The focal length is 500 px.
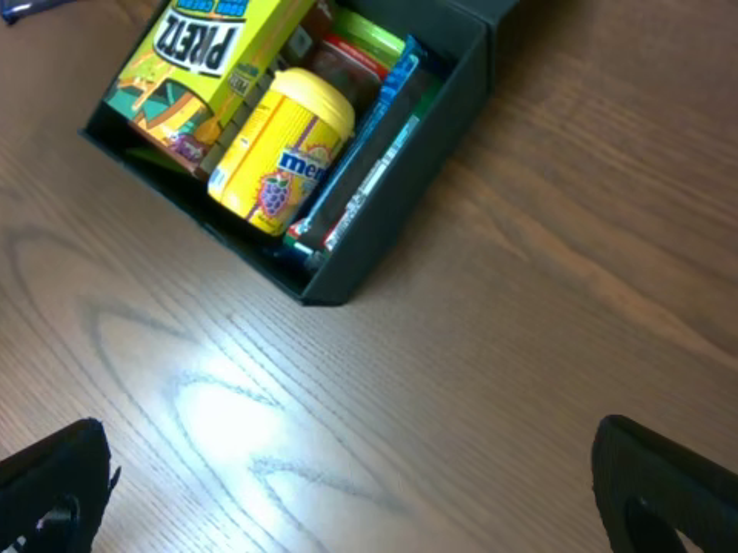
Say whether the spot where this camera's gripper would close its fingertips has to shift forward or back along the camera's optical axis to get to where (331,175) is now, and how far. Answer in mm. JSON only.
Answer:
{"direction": "forward", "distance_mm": 207}

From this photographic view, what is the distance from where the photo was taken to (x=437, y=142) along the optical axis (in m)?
0.307

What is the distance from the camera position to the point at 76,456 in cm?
8.5

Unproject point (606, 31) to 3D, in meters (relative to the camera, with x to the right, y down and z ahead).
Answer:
(0.152, -0.158, 0.326)

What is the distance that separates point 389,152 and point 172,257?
200 mm

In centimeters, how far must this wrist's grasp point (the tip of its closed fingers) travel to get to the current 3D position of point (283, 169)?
21.9

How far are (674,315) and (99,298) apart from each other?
1.358 ft

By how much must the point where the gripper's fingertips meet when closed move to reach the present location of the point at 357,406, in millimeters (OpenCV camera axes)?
(-3, 55, 249)

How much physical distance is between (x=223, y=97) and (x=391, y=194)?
4.56 inches

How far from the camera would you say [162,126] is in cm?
29.2

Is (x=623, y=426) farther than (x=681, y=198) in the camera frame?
No

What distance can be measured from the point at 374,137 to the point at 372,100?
6.0 centimetres

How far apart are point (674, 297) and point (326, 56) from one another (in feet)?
0.883

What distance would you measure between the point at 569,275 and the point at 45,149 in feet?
1.440

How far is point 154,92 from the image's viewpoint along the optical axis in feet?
0.983

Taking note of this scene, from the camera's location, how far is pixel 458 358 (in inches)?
13.03

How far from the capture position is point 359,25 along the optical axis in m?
0.347

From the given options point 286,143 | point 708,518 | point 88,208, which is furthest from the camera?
point 88,208

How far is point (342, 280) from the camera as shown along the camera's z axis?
31.2cm

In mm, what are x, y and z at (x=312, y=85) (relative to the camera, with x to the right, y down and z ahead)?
(-33, -111, 286)

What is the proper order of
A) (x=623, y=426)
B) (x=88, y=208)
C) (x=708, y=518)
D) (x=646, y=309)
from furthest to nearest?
(x=88, y=208) → (x=646, y=309) → (x=623, y=426) → (x=708, y=518)

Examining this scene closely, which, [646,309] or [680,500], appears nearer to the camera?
[680,500]

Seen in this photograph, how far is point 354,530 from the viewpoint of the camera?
0.337m

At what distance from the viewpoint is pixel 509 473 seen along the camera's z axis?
0.318 meters

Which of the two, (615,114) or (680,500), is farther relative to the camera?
(615,114)

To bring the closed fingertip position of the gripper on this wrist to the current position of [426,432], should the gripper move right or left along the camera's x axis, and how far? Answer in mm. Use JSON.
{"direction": "right", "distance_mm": 43}

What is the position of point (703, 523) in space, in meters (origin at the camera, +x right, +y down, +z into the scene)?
(0.042, 0.031, 0.064)
